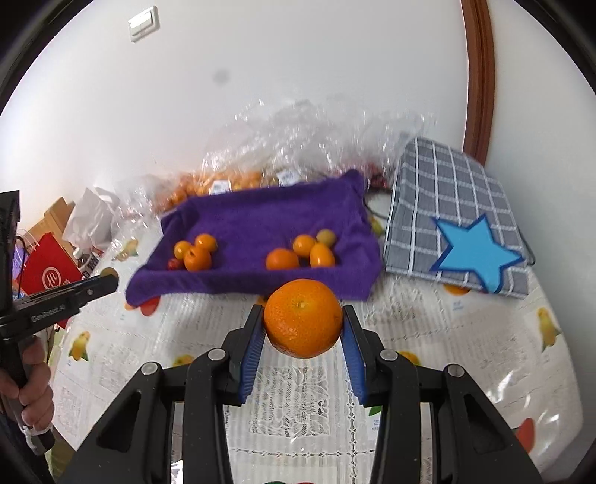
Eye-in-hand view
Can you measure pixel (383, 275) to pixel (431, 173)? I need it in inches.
9.1
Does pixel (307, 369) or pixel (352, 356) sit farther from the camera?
pixel (307, 369)
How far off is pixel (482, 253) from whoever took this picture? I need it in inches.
10.0
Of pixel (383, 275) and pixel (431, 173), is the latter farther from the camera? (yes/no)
Yes
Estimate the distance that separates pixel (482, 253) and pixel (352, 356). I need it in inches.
11.6
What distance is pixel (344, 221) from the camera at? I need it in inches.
13.8
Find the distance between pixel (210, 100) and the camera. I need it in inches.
16.8
